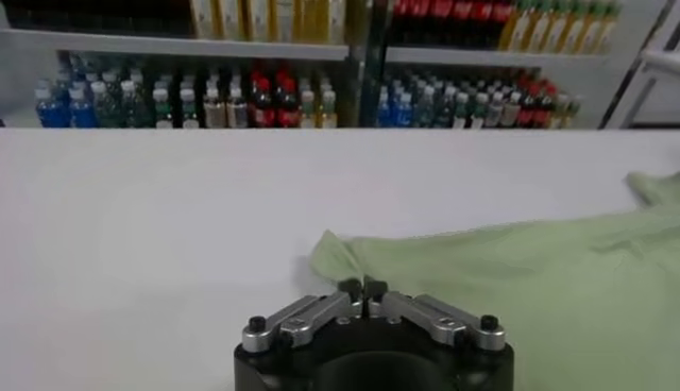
How far away from the viewer does the surface at 607,113 sit?
51.0 in
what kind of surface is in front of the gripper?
a smooth white tabletop
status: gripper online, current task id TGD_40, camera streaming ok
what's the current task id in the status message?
the current task id is TGD_40.
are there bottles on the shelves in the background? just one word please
yes
Which is at less depth: the cloth located at 530,287 or the surface at 100,356?
the surface at 100,356
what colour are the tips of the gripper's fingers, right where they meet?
black
